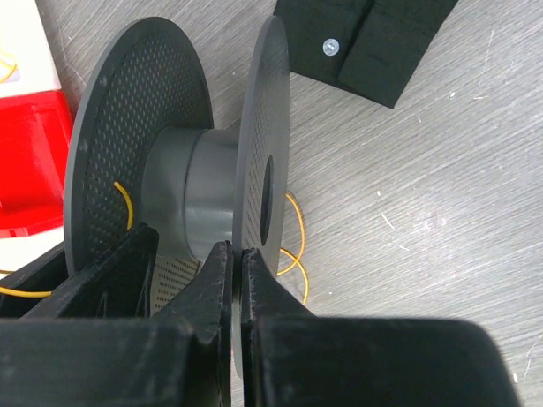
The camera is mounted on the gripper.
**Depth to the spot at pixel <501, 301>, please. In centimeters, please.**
Roughly 31.2 centimeters.

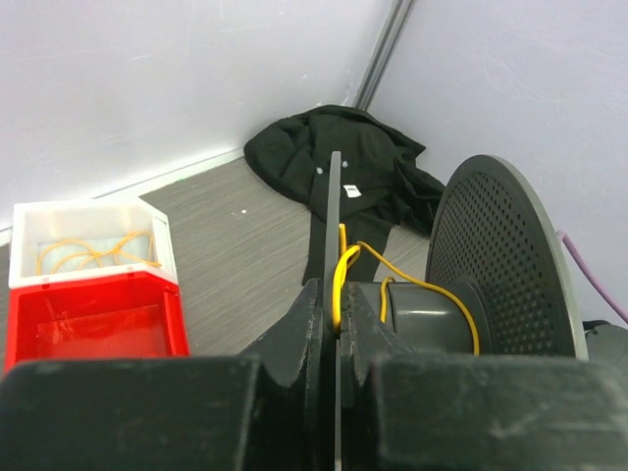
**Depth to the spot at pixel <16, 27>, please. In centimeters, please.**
Roughly 45.1 centimeters.

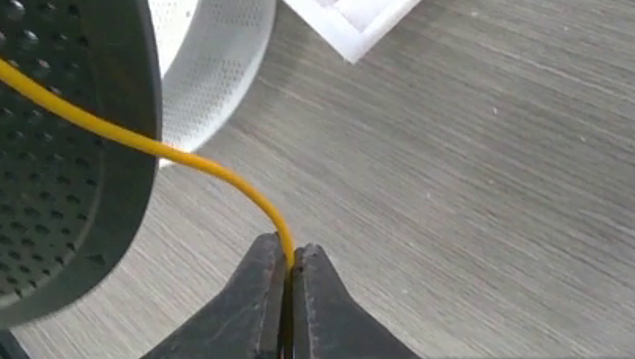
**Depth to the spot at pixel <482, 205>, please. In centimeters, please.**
Roughly 32.9 centimeters.

